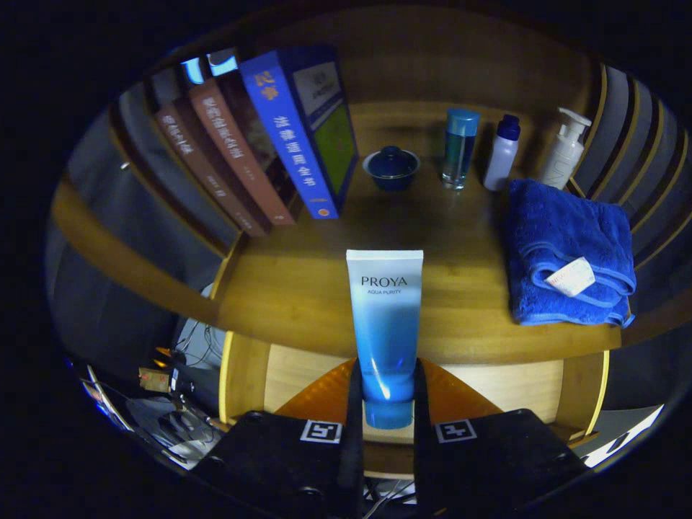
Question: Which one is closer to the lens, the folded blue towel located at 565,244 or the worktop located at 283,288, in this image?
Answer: The folded blue towel.

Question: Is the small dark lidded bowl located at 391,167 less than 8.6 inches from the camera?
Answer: No.

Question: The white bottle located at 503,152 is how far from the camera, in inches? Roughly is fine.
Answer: Roughly 9 inches.

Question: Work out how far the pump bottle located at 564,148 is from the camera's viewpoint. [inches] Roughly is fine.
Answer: Roughly 6 inches.

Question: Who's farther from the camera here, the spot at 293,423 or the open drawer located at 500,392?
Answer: The open drawer located at 500,392.

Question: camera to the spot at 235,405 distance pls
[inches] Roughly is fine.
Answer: Roughly 10 inches.

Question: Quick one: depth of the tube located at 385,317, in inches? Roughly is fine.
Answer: Roughly 4 inches.

